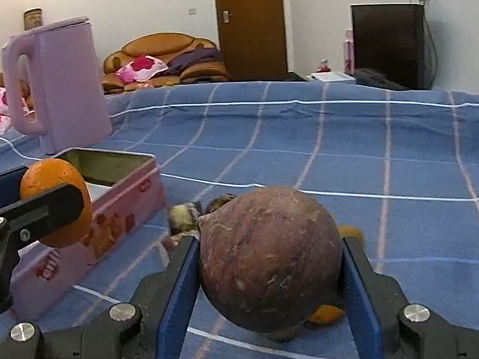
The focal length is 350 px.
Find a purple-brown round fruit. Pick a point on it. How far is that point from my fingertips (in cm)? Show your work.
Where the fingertips would meet: pixel (269, 250), depth ≈ 12.9 cm
Purple-brown round fruit: pixel (269, 263), depth ≈ 9.2 cm
Ahead = object depth − fingertip depth = 9.2 − 12.9 = -3.7 cm
Right of the fingertips ≈ 0.0 cm
Down from the fingertips ≈ -0.7 cm
Distance = √(ahead² + right² + down²) = √((-3.7)² + 0.0² + (-0.7)²) = 3.8 cm
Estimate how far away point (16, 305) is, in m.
0.175
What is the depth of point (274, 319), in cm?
9.3
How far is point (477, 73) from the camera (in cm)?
127.5
